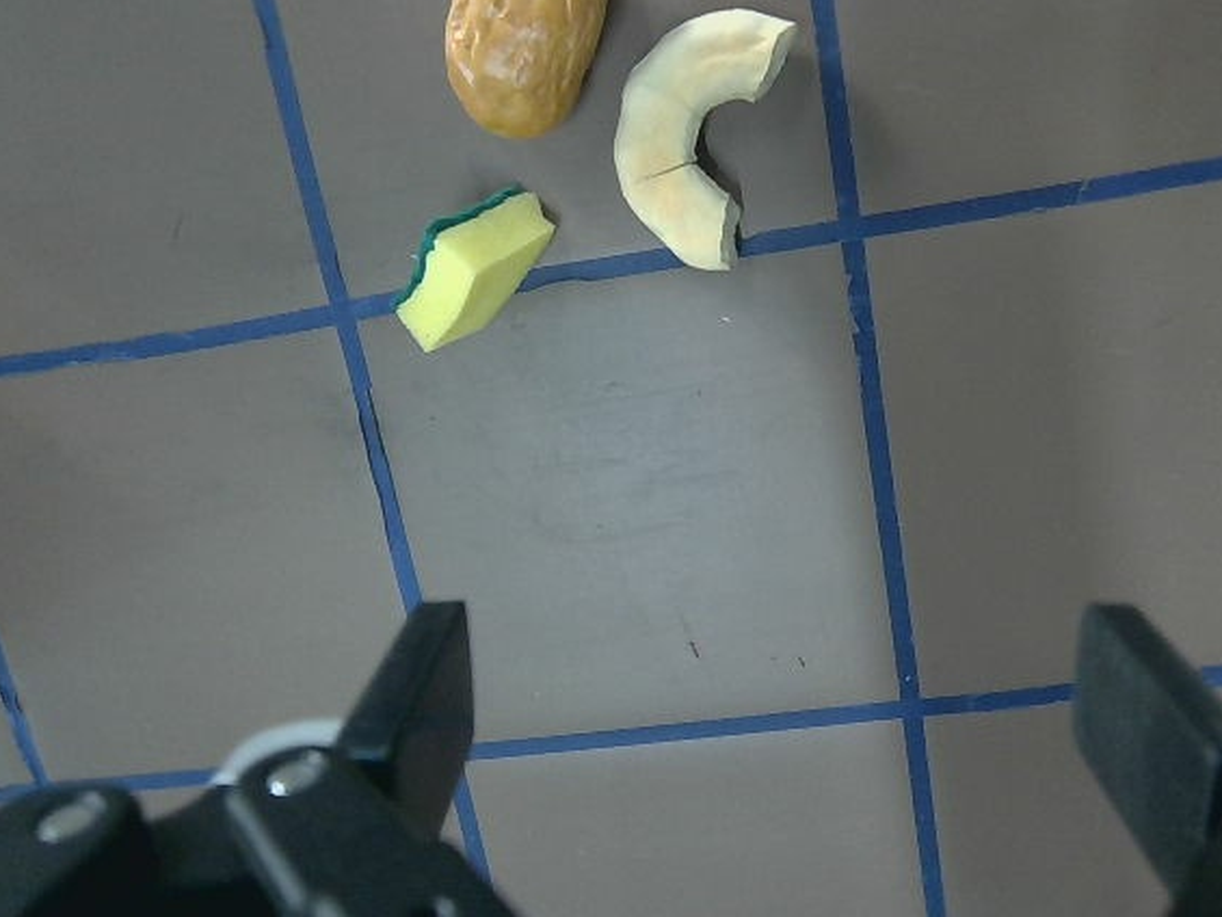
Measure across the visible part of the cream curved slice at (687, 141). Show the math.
Real size ≈ 9.3 cm
Edge pixels: (662, 238), (722, 12)
Size in pixels = √((722 − 662)² + (238 − 12)²) = 234 px
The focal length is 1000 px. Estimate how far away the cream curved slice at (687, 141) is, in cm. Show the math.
Distance from the camera = focal length × real size ÷ size in pixels = 1000 × 9.3 ÷ 234 = 39.7 cm
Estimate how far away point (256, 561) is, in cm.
49.4
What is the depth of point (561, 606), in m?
0.483
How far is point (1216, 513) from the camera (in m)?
0.448
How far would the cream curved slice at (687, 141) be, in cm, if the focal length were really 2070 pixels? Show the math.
Distance from the camera = focal length × real size ÷ size in pixels = 2070 × 9.3 ÷ 234 = 82.3 cm
